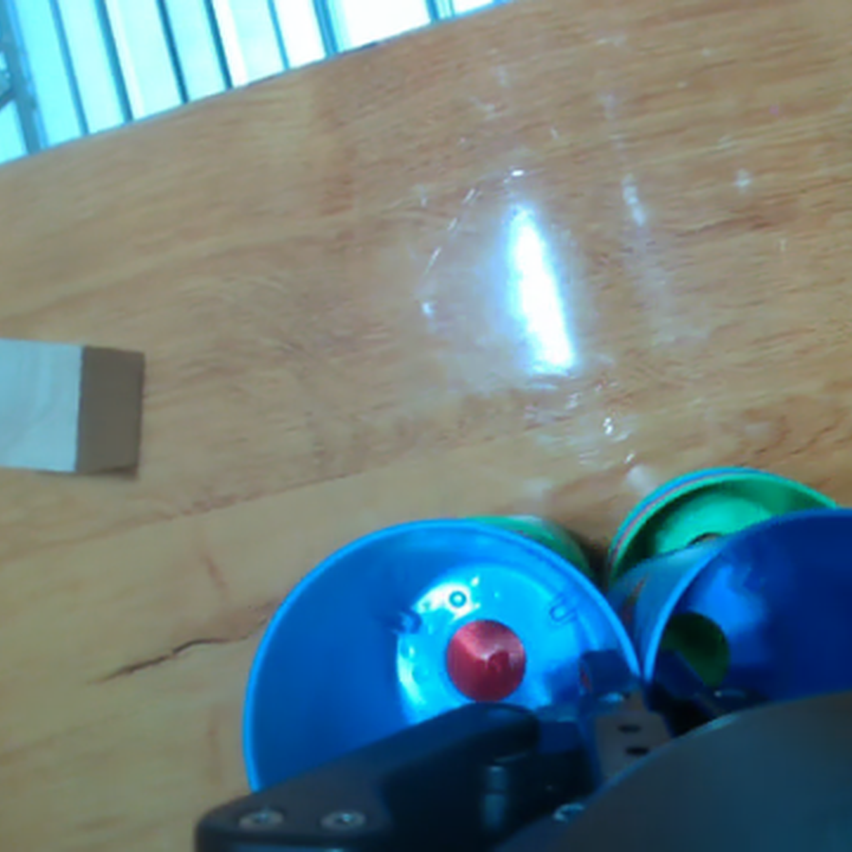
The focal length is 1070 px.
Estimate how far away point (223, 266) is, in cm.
44.8
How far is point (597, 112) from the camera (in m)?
0.421
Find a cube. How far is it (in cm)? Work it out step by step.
Location: (50, 391)
Edges: (47, 469), (57, 344)
Size in the image = √((57 − 47)² + (469 − 344)²) = 125 px
Physical size ≈ 4.7 cm
Distance from the camera = focal length × physical size / size in the image = 1070 × 4.7 / 125 = 40.2 cm
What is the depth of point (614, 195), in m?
0.420
